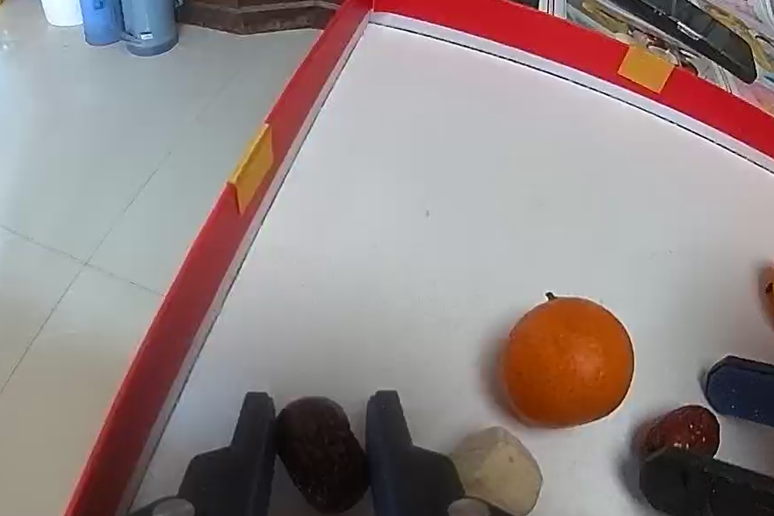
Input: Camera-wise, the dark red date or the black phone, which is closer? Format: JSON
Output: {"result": "dark red date"}
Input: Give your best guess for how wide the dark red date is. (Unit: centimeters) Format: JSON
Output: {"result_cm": 1.7}
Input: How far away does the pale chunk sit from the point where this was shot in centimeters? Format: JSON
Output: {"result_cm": 10.0}
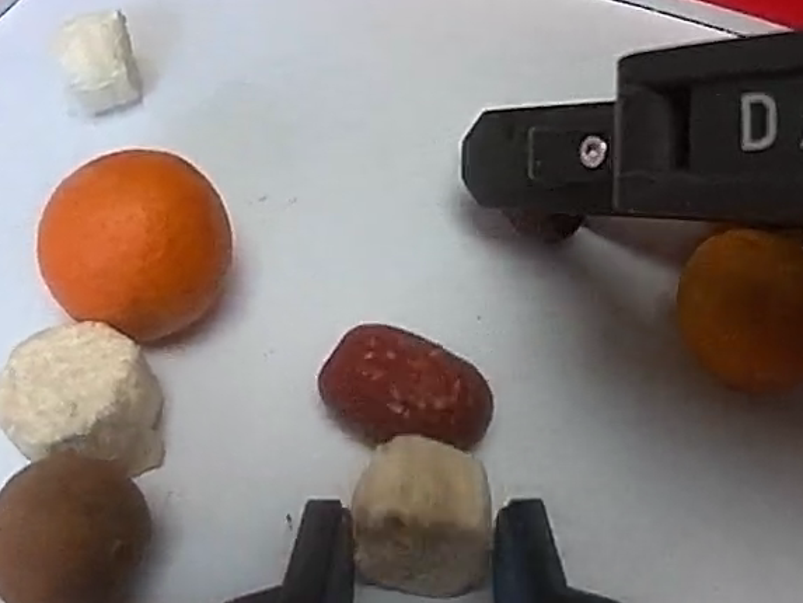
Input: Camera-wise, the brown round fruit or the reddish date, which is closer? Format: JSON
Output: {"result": "brown round fruit"}
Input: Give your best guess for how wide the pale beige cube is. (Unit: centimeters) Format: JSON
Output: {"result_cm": 2.0}
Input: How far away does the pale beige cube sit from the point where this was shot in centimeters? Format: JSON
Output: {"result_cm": 11.4}
